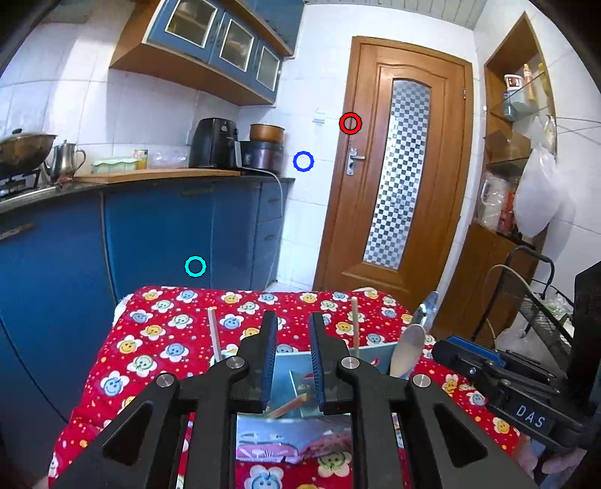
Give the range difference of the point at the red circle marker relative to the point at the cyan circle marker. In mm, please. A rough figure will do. My estimate is 412 millimeters.
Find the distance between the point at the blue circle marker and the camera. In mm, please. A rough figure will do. 1463 millimeters from the camera.
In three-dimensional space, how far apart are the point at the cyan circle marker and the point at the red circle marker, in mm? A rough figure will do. 1239 millimeters or so.
